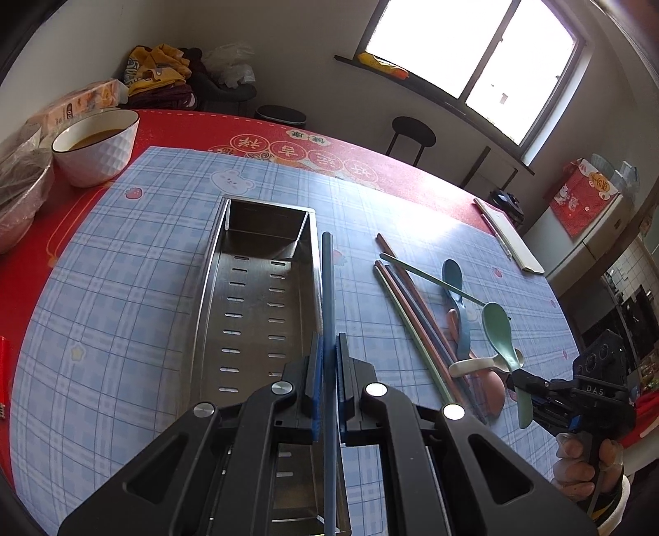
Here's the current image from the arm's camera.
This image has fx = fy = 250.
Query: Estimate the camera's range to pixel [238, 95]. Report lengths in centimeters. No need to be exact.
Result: 77 centimeters.
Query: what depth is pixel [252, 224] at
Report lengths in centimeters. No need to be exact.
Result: 26 centimeters.
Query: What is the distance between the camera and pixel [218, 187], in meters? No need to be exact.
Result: 0.30 meters.
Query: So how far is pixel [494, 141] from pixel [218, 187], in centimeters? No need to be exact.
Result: 163 centimeters.
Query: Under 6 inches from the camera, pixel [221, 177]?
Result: No.
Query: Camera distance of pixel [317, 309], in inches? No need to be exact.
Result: 7 inches.
